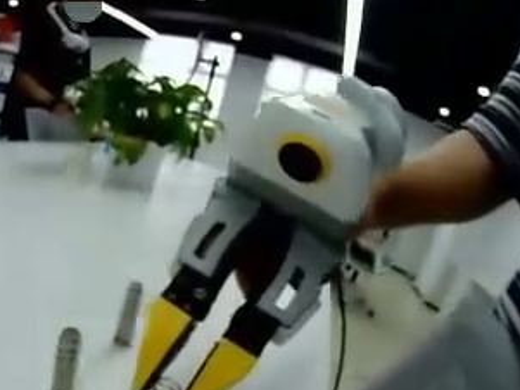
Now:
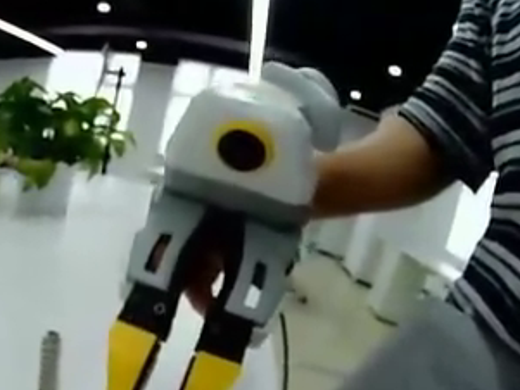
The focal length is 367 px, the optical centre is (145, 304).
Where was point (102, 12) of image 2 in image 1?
[198, 0]
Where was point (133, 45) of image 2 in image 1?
[228, 36]
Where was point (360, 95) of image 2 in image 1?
[448, 112]
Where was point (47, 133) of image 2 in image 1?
[141, 113]
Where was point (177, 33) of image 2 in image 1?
[271, 28]
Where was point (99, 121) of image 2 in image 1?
[192, 107]
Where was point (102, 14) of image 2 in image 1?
[198, 2]
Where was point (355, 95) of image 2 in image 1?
[443, 112]
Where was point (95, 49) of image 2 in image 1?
[191, 36]
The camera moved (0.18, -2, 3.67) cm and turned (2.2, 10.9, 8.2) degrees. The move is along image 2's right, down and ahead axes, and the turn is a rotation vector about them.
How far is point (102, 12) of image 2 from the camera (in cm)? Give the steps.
Same point in image 1: (198, 0)
Lens distortion: too large to triangulate
Estimated depth ≈ 354.1 cm
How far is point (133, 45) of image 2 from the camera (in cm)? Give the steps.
Same point in image 1: (228, 36)
Lens distortion: too large to triangulate
Estimated depth ≈ 401.2 cm
